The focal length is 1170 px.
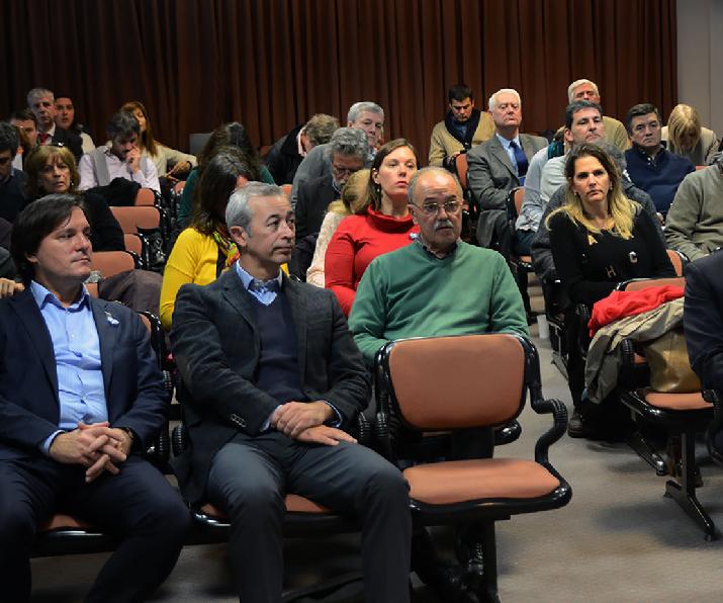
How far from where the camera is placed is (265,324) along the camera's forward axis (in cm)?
322

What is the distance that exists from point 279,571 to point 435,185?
1349mm

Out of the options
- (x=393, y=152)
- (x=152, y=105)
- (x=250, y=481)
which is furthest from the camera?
(x=152, y=105)

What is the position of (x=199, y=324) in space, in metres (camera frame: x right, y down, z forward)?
(-0.44, 0.06, 3.17)

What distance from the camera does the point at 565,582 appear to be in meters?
3.31

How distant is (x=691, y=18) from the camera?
10.9 m

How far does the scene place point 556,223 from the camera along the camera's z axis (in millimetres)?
4543

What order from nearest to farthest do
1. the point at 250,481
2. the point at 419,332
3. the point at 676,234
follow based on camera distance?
the point at 250,481, the point at 419,332, the point at 676,234

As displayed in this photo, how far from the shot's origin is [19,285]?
350 cm

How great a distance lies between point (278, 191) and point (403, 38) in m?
7.53

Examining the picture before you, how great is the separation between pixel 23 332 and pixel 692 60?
9.17 metres

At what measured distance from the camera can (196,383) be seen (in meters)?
3.11

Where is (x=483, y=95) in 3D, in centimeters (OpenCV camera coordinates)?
(113, -190, 1077)

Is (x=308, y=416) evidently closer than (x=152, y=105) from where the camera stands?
Yes

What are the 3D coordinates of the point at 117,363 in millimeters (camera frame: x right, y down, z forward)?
(-666, 170, 3189)

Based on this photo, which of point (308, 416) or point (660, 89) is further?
point (660, 89)

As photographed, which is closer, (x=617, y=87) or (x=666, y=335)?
(x=666, y=335)

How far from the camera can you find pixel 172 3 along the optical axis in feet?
33.6

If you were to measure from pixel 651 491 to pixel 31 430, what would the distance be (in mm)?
2128

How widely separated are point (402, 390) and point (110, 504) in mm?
852

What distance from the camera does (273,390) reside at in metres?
3.17

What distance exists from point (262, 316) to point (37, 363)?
61 cm

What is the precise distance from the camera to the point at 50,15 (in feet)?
33.0
